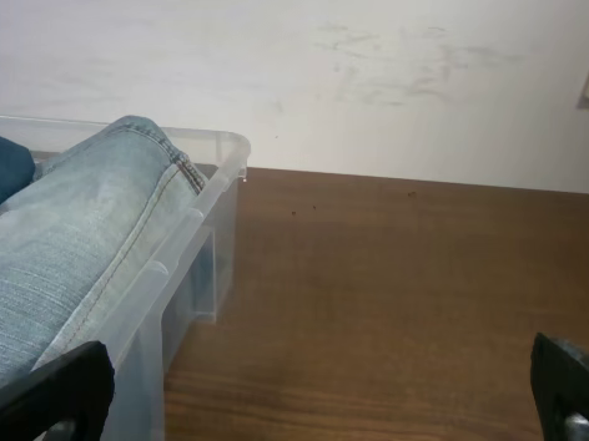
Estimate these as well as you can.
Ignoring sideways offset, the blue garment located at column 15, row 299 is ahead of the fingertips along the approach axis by 7.7 centimetres.
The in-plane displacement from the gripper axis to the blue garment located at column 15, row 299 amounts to 13.2 centimetres left and 4.0 centimetres down.
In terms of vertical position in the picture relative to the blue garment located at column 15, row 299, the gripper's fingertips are further down.
